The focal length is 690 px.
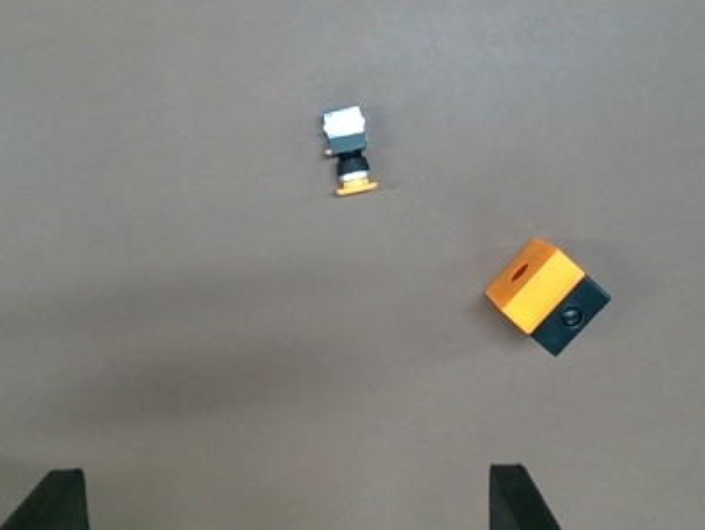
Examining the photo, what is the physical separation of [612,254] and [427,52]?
0.26 meters

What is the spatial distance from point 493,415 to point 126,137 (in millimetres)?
445

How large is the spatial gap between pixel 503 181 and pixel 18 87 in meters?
0.46

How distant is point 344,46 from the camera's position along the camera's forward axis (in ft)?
2.03

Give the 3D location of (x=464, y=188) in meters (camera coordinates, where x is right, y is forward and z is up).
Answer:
(0.105, 0.646, 0.072)

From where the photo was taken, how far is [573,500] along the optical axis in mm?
707

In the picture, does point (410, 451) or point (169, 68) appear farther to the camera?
point (410, 451)

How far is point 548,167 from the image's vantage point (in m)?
0.64

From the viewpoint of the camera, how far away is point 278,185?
0.64 m

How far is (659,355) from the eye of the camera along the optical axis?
0.68m

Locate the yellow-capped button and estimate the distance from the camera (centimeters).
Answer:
(349,151), 61.7 centimeters

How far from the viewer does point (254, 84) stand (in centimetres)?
62.5

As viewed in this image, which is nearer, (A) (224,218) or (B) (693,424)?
(A) (224,218)

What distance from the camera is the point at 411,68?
62.4cm

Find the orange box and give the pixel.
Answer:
[546,296]

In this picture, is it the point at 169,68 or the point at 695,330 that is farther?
the point at 695,330

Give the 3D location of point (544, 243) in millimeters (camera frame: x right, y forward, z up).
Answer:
(173, 623, 20)

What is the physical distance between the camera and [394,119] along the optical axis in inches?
24.91
